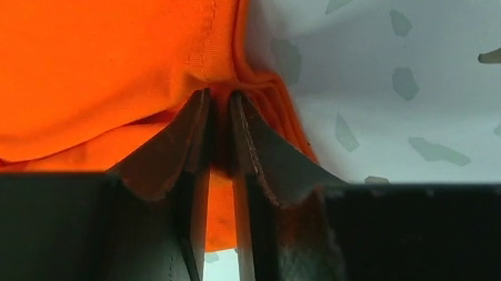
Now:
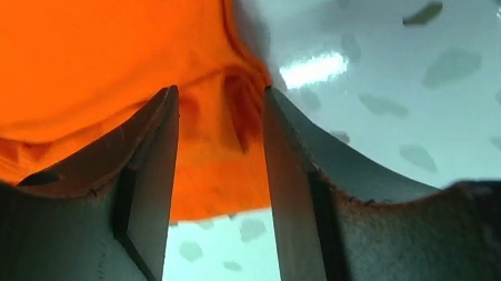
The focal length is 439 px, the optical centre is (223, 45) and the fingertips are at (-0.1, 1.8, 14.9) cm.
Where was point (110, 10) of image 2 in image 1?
[97, 18]
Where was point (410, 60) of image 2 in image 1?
[482, 104]
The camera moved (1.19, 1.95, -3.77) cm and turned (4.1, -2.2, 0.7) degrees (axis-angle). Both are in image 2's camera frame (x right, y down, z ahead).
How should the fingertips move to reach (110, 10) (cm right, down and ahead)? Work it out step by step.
Match in image 1: (97, 18)
Lens distortion: small
With the camera's turn undone = (97, 18) rotated by (-4.1, 2.2, -0.7) degrees = (115, 51)
Parallax in y = 51 - 10 = 41 px
Pixels from centre = 51 - 45 = 6 px
Depth = (focal length * move down - pixels from centre * move ahead) / parallax = (439 * 1.95 - 6 * (-3.77)) / 41 = (856.05 - (-22.62)) / 41 = 878.67 / 41 = 21.4 cm
Right of the camera = (x - centre x) * depth / focal length = (110 - 223) * 21.4 / 439 = -5.5 cm
Down from the camera = (y - centre y) * depth / focal length = (10 - 45) * 21.4 / 439 = -1.7 cm
From the fingertips = (right, down, depth) - fingertips = (-5.5, -1.7, 21.4) - (-0.1, 1.8, 14.9) = (-5.4, -3.5, 6.5) cm
Would the fingertips close on that exact spot? no
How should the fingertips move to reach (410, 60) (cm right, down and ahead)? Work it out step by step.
Match in image 1: (482, 104)
Lens distortion: small
With the camera's turn undone = (482, 104) rotated by (-4.1, 2.2, -0.7) degrees = (510, 135)
Parallax in x = 510 - 410 = 100 px
Pixels from centre = 510 - 223 = 287 px
Depth = (focal length * move right - pixels from centre * move ahead) / parallax = (439 * 1.19 - 287 * (-3.77)) / 100 = (522.41 - (-1081.99)) / 100 = 1604.4 / 100 = 16.0 cm
Right of the camera = (x - centre x) * depth / focal length = (410 - 223) * 16.0 / 439 = 6.8 cm
Down from the camera = (y - centre y) * depth / focal length = (60 - 45) * 16.0 / 439 = 0.5 cm
From the fingertips = (right, down, depth) - fingertips = (6.8, 0.5, 16.0) - (-0.1, 1.8, 14.9) = (6.9, -1.3, 1.1) cm
Would the fingertips close on that exact spot? no
